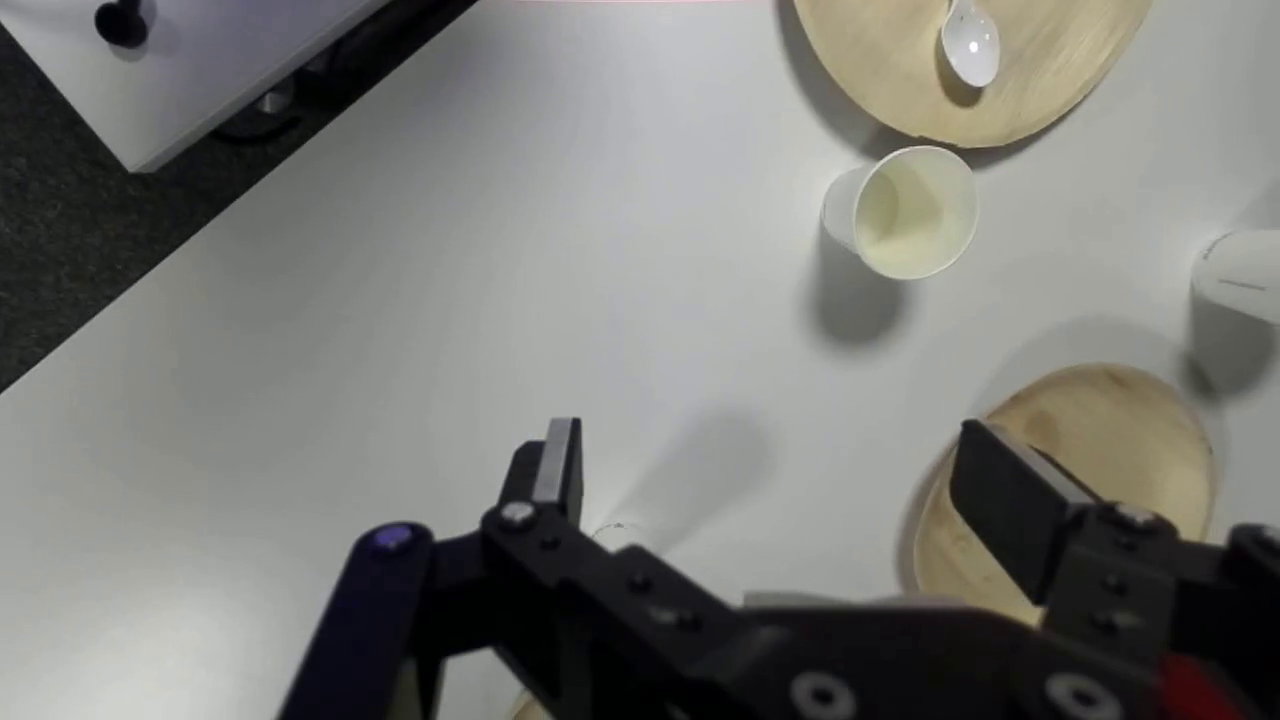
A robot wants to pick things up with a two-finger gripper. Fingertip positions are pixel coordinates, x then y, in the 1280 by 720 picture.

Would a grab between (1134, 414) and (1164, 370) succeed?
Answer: Yes

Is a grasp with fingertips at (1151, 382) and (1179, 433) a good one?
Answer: No

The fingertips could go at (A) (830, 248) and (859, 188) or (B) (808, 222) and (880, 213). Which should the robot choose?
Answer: B

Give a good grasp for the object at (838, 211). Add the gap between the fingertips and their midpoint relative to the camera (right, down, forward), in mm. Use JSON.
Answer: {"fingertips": [[850, 272], [862, 146]], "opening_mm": 75, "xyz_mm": [132, -93, 445]}

